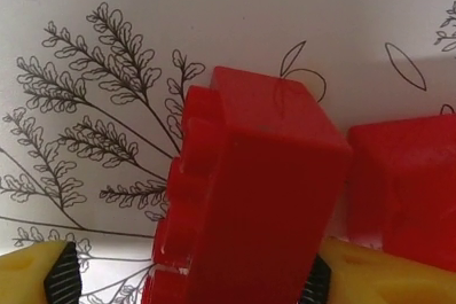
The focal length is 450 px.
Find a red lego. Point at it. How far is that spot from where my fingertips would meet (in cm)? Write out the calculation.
Where the fingertips would meet: pixel (187, 258), depth ≈ 9.3 cm
Red lego: pixel (256, 179), depth ≈ 6.7 cm
Forward = object depth − fingertip depth = 6.7 − 9.3 = -2.6 cm
Right of the fingertips ≈ 1.0 cm
Down from the fingertips ≈ -2.2 cm
Total distance = √(forward² + right² + down²) = √((-2.6)² + 1.0² + (-2.2)²) = 3.5 cm
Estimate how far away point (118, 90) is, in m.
0.095
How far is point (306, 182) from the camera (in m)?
0.067
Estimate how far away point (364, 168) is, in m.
0.088
